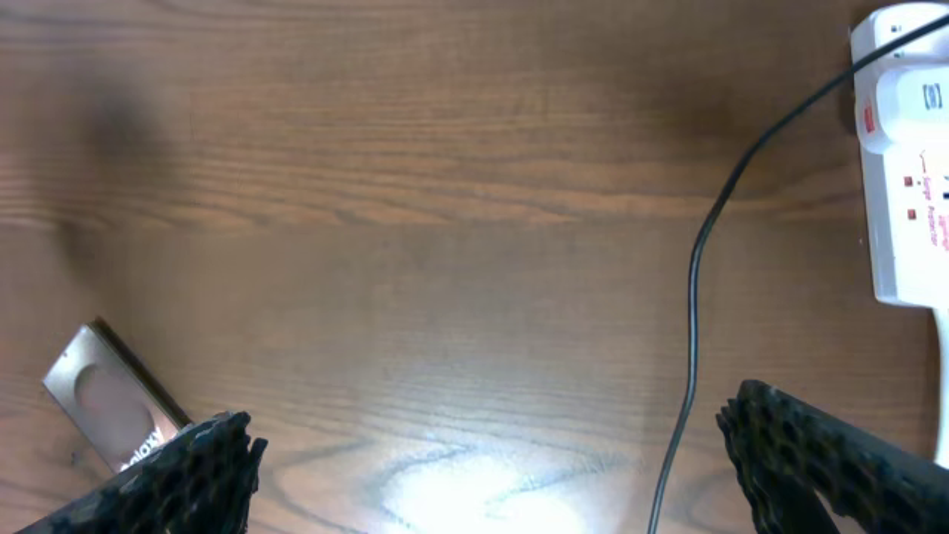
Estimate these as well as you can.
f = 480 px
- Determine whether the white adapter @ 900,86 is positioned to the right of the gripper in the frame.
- Yes.
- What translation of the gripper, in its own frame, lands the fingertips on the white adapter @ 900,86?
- Right: 26.5 cm, up: 4.9 cm, forward: 24.5 cm.
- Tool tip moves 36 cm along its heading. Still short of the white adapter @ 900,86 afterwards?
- No.
